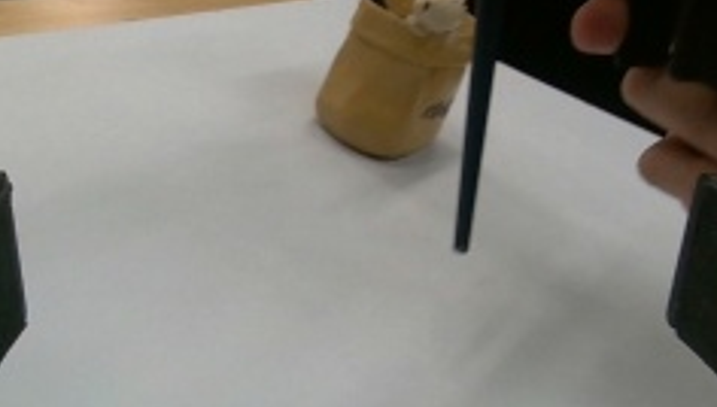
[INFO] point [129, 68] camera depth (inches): 15.2
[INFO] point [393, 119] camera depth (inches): 14.6
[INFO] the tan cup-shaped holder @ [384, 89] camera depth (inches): 14.3
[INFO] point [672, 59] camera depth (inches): 7.9
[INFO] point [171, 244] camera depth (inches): 10.5
